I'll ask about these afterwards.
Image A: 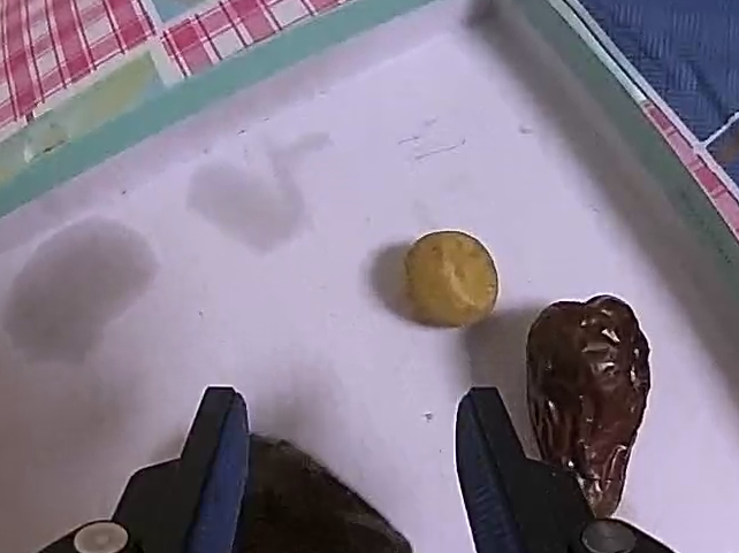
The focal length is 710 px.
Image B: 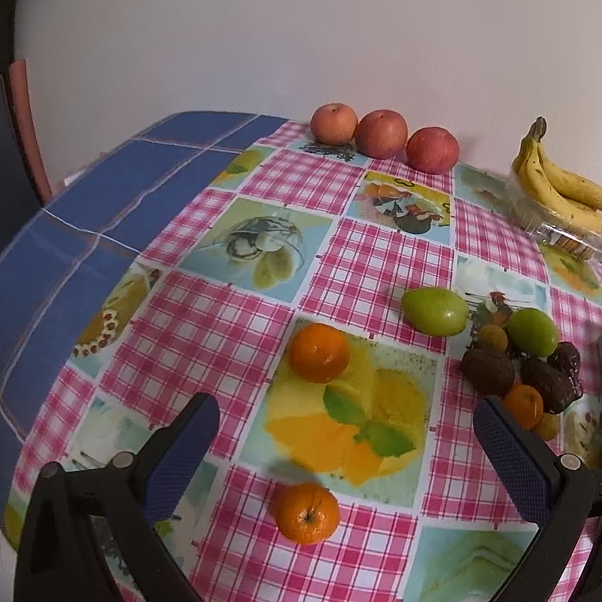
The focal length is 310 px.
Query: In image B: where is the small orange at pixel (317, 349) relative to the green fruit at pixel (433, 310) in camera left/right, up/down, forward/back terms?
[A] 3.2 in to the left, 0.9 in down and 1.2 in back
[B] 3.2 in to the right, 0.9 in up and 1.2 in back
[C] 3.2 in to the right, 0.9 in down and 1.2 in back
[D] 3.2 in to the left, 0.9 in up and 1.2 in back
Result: [A]
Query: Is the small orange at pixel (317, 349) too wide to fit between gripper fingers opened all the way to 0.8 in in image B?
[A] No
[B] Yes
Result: [B]
